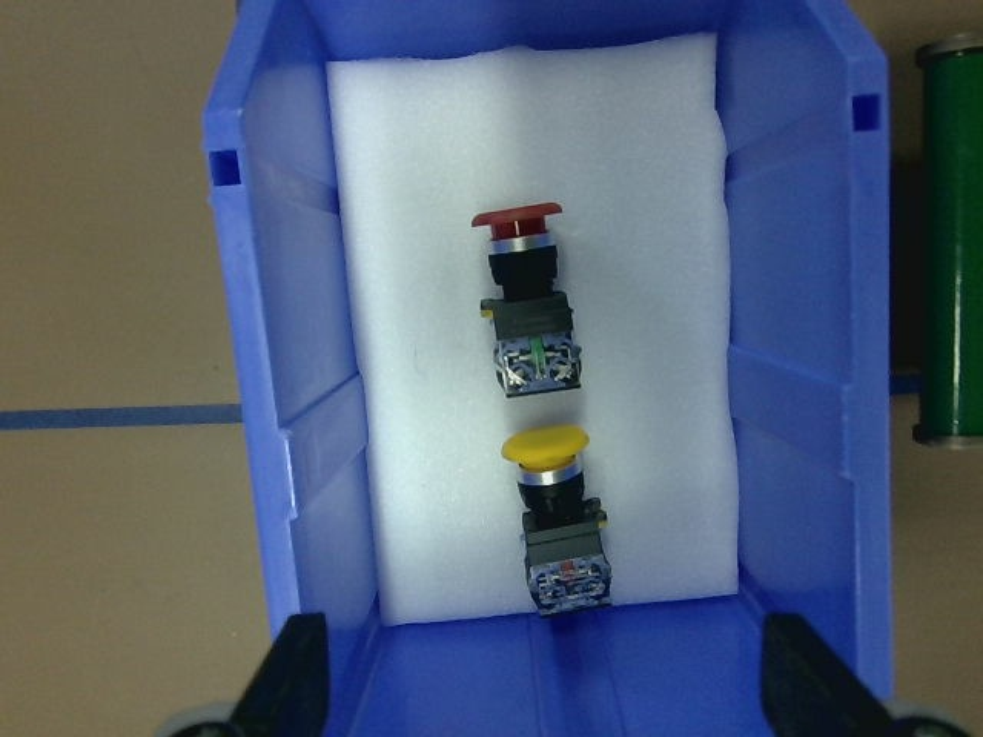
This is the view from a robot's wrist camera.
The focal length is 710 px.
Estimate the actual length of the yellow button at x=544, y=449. roughly 37 mm
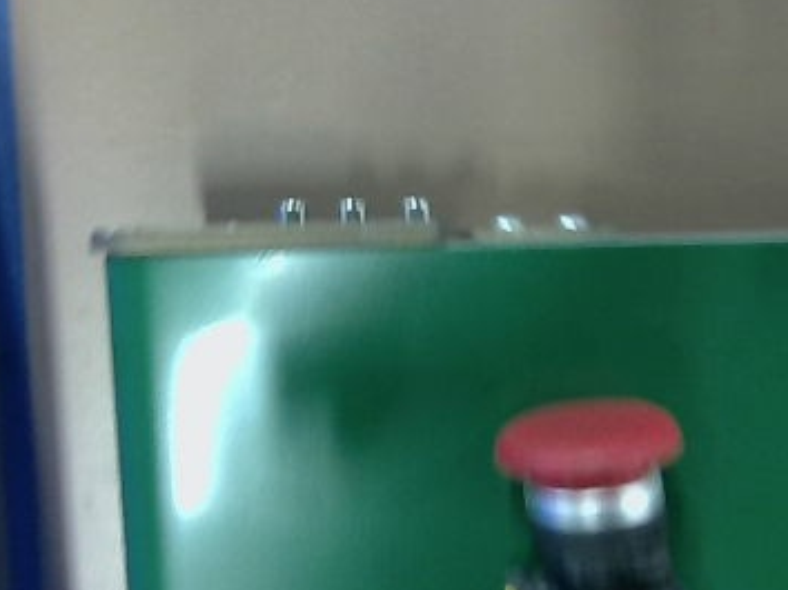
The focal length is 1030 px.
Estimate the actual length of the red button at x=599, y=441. roughly 43 mm
